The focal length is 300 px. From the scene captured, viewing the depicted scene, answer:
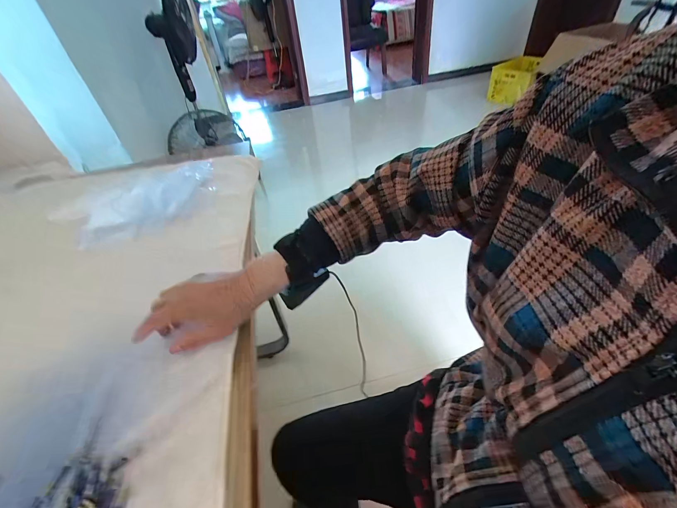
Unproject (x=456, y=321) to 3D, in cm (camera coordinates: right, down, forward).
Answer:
(41.9, 24.1, 107.2)

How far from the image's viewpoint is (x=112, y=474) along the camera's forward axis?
27.5 cm

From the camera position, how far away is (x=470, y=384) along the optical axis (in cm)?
36.9

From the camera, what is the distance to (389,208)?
0.362 m

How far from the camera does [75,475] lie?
0.275 meters

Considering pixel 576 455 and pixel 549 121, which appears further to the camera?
pixel 549 121

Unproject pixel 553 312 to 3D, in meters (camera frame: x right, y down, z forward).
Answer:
(0.133, 0.036, 0.187)

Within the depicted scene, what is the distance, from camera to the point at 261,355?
113.7cm

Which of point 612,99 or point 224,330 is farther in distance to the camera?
point 224,330

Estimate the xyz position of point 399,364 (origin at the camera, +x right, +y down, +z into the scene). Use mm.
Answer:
(217, 394, 1078)

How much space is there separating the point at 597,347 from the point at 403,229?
0.782 feet

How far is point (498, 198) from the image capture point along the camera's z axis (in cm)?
25.9

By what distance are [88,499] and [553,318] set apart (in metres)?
0.391

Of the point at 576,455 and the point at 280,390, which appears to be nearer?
the point at 576,455

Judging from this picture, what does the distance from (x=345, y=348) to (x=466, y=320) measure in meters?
0.457

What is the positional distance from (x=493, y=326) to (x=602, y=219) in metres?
0.105

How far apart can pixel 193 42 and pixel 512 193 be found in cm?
208.5

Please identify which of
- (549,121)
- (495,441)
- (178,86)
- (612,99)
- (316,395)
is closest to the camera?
(612,99)

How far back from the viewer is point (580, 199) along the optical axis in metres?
0.182

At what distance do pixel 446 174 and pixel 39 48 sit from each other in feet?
5.123

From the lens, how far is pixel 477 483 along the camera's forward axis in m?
0.288

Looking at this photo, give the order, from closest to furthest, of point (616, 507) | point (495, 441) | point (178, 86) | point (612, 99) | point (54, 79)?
1. point (616, 507)
2. point (612, 99)
3. point (495, 441)
4. point (54, 79)
5. point (178, 86)

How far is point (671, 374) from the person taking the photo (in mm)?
125
